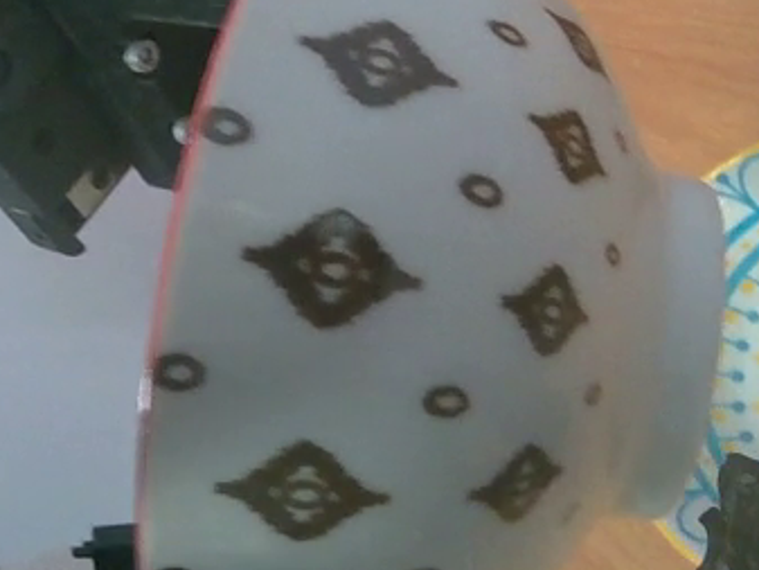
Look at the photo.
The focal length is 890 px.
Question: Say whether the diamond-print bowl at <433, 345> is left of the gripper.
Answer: Nope.

